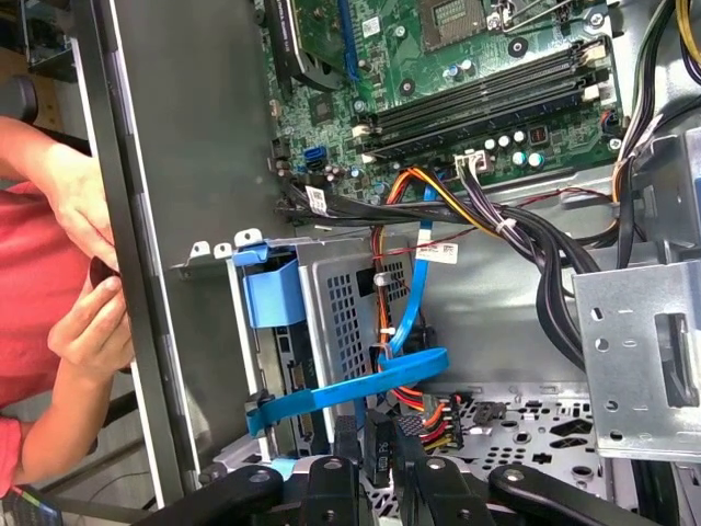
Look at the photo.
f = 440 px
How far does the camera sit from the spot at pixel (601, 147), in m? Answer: approximately 0.256 m
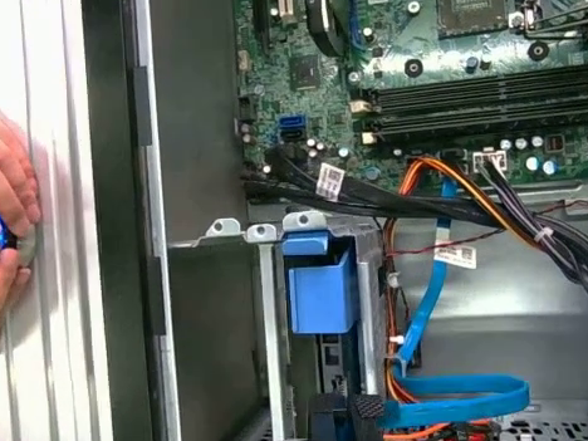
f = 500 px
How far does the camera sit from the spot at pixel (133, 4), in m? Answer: approximately 0.203 m
